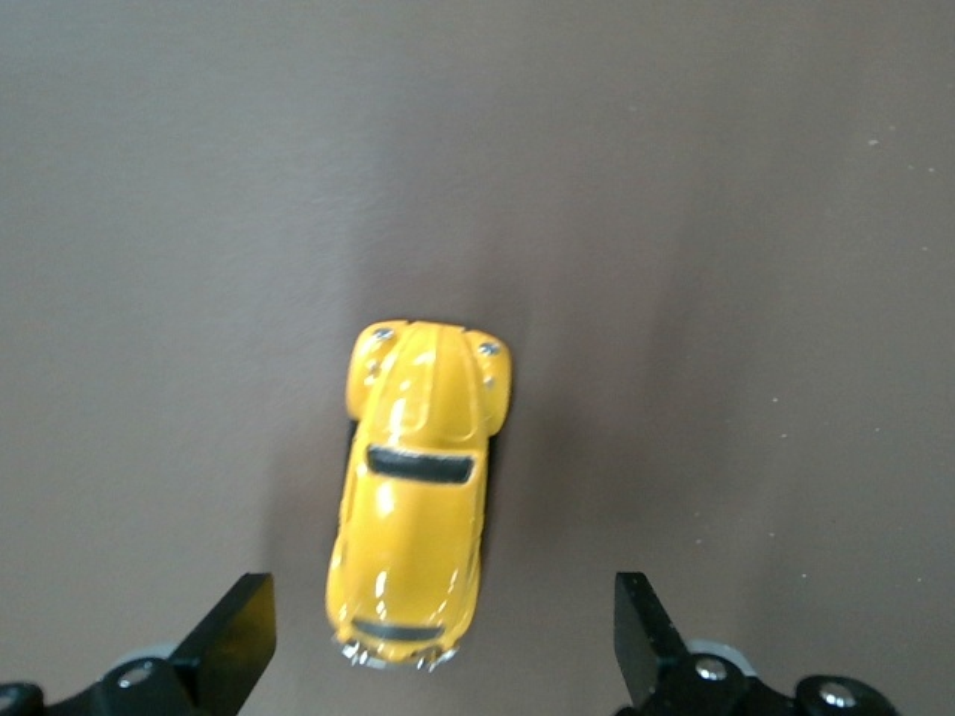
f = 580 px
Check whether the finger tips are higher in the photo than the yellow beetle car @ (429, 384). No.
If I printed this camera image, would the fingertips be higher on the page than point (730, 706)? Yes.
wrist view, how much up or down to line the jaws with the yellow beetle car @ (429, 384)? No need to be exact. You need 57 mm up.
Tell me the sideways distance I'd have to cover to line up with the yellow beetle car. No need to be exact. Maybe 5 mm left.
